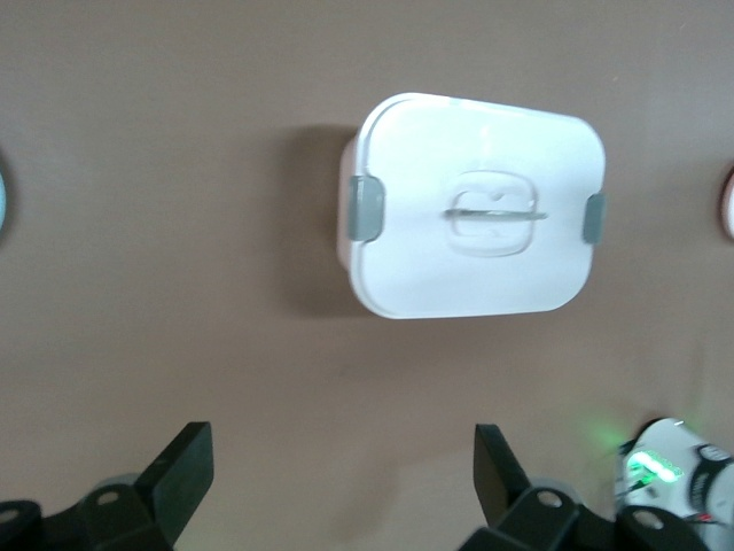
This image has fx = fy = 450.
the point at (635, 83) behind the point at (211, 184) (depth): 19.6 centimetres
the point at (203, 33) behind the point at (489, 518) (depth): 37.1 centimetres
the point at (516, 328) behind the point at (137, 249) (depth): 22.6 centimetres
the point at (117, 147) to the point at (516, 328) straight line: 62.9 centimetres
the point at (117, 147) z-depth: 49.3 centimetres
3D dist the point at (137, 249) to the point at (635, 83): 80.0 centimetres
